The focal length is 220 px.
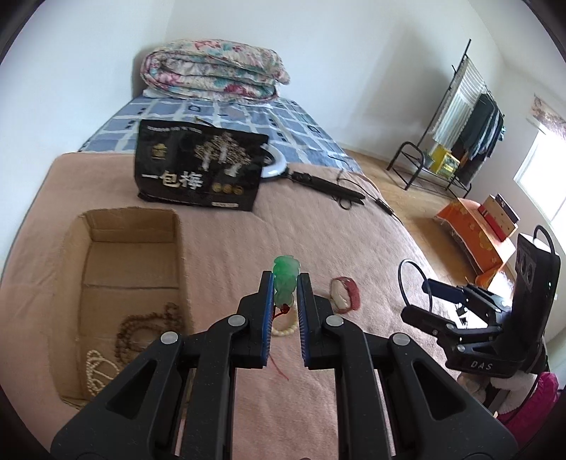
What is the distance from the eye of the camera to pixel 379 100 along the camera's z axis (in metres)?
1.62

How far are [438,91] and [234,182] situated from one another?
2523mm

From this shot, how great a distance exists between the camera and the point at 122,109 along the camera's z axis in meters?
0.66

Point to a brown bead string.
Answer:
[142, 331]

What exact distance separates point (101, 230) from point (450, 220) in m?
1.99

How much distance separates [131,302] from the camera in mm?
220

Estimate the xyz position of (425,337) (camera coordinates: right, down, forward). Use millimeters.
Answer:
(281, 226, 319)

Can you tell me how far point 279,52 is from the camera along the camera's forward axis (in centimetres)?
118.6

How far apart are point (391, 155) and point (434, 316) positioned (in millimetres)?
2423

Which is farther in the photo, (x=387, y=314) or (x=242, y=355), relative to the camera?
(x=387, y=314)

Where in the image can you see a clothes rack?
[456,117]

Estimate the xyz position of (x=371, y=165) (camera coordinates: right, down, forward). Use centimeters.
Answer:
(82.7, -53.6, 188.4)

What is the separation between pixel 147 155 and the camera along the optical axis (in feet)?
1.01

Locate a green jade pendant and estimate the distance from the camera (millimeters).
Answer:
(285, 280), 121 millimeters

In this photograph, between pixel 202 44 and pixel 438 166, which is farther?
pixel 438 166

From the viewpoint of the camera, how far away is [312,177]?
1.809ft

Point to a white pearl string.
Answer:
(97, 368)

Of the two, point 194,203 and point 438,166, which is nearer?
point 194,203

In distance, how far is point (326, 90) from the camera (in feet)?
4.88

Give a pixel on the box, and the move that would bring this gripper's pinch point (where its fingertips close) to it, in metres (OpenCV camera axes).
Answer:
(131, 219), offset (-0.219, -0.039, 0.130)

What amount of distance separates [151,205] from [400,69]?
7.076 ft

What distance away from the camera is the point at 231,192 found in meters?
0.38
